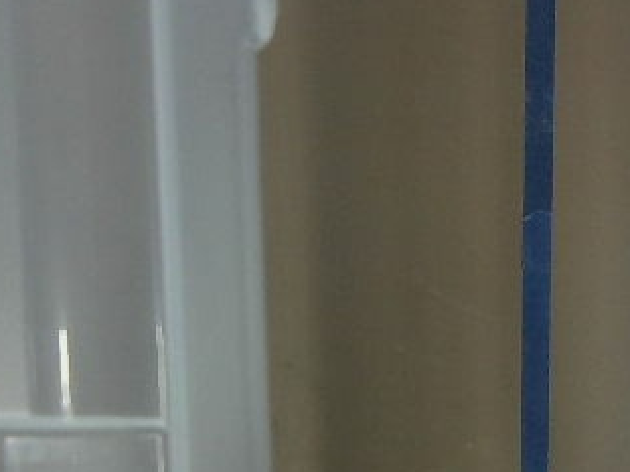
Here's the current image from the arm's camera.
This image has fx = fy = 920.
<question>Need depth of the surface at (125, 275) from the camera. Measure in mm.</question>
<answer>About 325 mm.</answer>
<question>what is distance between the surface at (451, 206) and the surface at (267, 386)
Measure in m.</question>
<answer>roughly 0.090 m</answer>
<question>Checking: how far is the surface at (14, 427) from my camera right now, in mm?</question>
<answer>323 mm from the camera.</answer>
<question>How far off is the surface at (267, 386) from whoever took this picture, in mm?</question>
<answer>The depth is 323 mm.</answer>
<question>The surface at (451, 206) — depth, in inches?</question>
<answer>12.6 in from the camera.</answer>
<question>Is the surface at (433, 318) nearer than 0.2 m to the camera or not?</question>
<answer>no</answer>
